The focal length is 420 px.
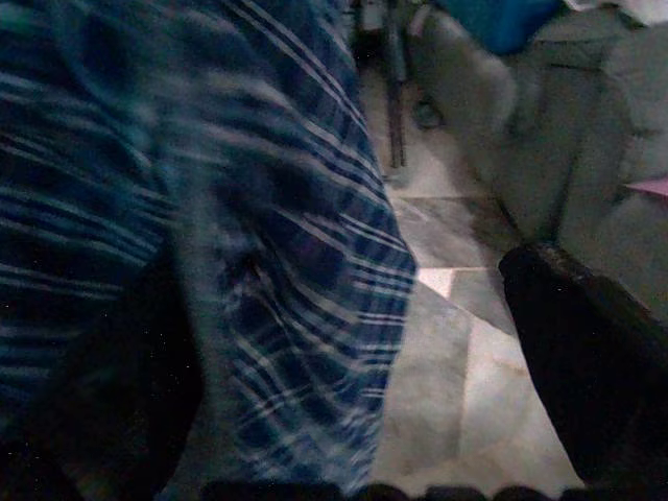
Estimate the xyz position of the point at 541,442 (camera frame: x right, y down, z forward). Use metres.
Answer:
(0.367, 0.351, 0.751)

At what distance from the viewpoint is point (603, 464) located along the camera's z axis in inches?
2.60

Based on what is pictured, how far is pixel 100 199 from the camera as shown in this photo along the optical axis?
85mm

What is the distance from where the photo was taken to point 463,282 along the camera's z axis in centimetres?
98.4

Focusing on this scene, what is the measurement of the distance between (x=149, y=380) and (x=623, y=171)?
0.757 meters

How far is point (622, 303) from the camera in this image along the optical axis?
69 millimetres

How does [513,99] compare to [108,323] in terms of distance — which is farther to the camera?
[513,99]

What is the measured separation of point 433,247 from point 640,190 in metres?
0.509

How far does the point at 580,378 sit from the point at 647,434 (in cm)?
1.3

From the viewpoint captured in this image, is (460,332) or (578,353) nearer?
(578,353)

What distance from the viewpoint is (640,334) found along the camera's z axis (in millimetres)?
63

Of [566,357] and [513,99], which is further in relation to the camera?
[513,99]

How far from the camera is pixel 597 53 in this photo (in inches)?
27.30

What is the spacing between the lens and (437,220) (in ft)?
3.725

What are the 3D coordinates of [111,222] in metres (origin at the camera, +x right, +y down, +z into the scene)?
(-0.046, -0.005, 0.086)

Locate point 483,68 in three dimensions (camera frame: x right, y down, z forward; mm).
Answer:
(338, -400, 957)

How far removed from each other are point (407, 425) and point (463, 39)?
2.944 ft

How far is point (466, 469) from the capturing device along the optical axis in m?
0.732

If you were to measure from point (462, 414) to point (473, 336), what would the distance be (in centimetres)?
16.9

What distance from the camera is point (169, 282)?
0.070 metres

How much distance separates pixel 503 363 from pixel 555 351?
0.852 meters
